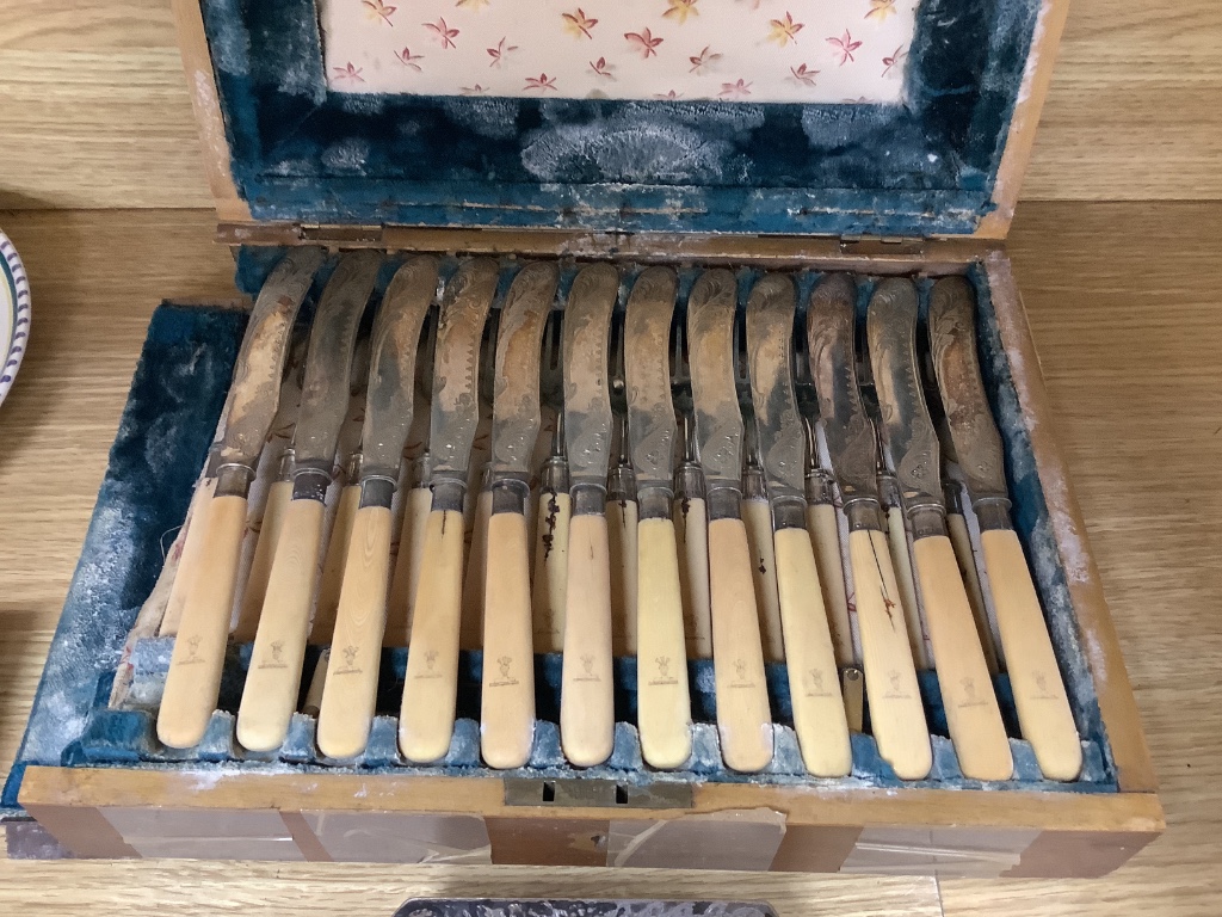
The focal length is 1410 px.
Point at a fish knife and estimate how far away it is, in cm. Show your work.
Pixel: (513, 522)
Endpoints: (503, 768), (528, 265)
Size in pixels = √((528 − 503)² + (768 − 265)²) = 504 px
Physical size ≈ 18.8 cm
Distance = focal length × physical size / size in pixels = 1410 × 18.8 / 504 = 52.6 cm
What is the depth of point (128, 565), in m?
0.57
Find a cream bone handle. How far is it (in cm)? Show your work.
Pixel: (507, 629)
Endpoints: (507, 767), (510, 478)
Size in pixels = √((510 − 507)² + (767 − 478)²) = 289 px
Physical size ≈ 10.2 cm
Distance = focal length × physical size / size in pixels = 1410 × 10.2 / 289 = 49.8 cm
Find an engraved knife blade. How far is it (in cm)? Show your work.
Pixel: (902, 393)
Endpoints: (884, 281), (921, 505)
Size in pixels = √((921 − 884)² + (505 − 281)²) = 227 px
Physical size ≈ 9.4 cm
Distance = focal length × physical size / size in pixels = 1410 × 9.4 / 227 = 58.4 cm
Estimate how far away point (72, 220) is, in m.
0.69
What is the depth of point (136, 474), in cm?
58.8
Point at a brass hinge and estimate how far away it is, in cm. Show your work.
Pixel: (882, 245)
Endpoints: (841, 245), (924, 246)
Size in pixels = √((924 − 841)² + (246 − 245)²) = 83 px
Physical size ≈ 3.6 cm
Distance = focal length × physical size / size in pixels = 1410 × 3.6 / 83 = 61.2 cm
